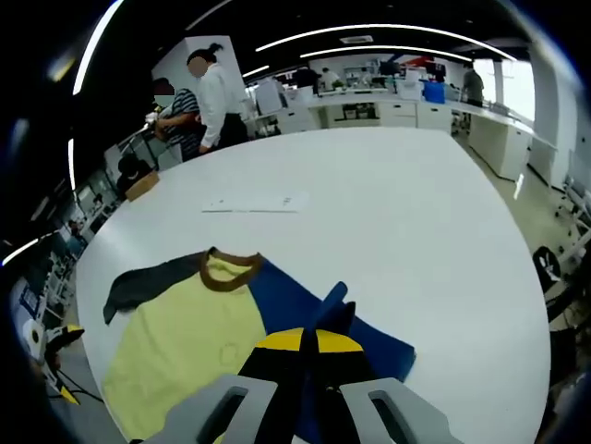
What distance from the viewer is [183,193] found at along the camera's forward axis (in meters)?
0.635

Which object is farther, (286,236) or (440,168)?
(440,168)

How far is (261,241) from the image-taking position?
0.329 m

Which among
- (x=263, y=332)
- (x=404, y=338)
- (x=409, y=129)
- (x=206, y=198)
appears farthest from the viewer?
(x=409, y=129)

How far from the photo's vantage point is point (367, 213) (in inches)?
12.69

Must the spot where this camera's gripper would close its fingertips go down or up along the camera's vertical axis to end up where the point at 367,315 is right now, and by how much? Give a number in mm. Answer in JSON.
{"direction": "down", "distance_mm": 31}

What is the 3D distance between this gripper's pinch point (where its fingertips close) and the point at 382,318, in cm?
10.4

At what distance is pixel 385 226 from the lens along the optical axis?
0.291 metres

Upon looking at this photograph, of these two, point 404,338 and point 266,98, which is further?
point 266,98

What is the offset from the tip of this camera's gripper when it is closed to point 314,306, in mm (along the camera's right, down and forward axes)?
(-1, 24, 91)

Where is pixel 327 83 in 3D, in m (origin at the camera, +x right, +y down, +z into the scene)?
(0.547, -3.873, 3.756)

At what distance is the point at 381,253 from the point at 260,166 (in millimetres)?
489

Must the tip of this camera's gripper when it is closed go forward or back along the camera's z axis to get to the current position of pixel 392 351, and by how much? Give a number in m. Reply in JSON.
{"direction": "forward", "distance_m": 0.029}

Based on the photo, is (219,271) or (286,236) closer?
(219,271)

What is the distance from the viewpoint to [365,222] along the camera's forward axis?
307mm

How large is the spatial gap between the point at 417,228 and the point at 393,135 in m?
0.503

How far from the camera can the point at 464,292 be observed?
0.179 meters

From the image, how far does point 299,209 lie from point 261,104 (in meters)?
2.176

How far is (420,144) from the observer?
1.646ft

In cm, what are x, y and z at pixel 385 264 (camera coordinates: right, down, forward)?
(10.6, 3.4, 24.3)

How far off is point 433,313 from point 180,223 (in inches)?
23.06

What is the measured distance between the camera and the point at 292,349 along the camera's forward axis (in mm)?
81

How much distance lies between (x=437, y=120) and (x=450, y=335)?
2102 millimetres

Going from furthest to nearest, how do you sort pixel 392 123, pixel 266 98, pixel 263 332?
pixel 266 98, pixel 392 123, pixel 263 332

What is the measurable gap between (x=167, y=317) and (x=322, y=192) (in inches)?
14.79

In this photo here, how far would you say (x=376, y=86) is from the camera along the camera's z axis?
11.932 ft

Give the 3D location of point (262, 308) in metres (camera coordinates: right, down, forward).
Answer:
(-0.053, 0.087, 0.230)
